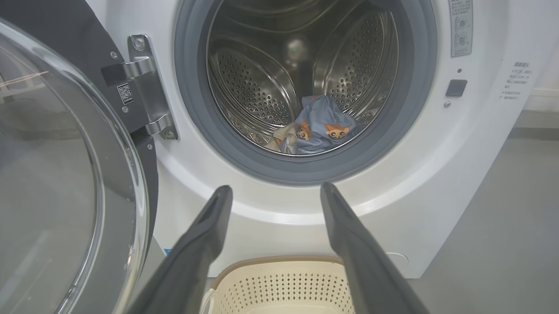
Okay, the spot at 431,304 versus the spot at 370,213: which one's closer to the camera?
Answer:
spot at 370,213
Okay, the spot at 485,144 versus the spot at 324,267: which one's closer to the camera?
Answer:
spot at 485,144
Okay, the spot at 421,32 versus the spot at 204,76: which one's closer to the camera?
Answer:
spot at 421,32
